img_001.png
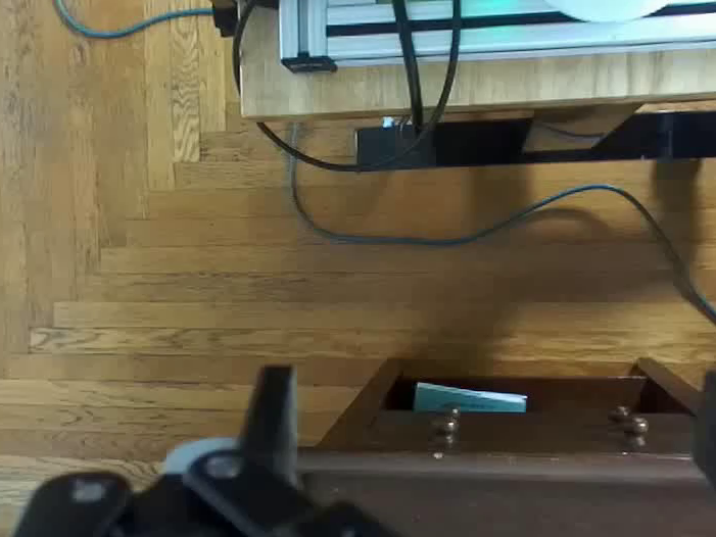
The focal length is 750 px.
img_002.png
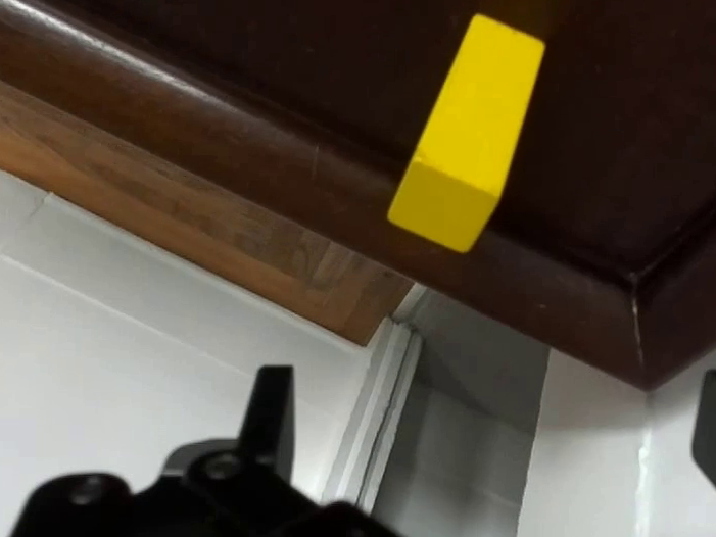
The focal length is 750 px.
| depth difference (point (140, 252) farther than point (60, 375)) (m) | 0.22 |
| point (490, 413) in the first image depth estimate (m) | 0.81 |
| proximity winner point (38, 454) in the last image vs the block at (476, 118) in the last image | block at (476, 118) in the last image |
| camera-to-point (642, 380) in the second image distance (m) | 0.32 |
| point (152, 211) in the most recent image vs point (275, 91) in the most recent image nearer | point (275, 91) in the most recent image |
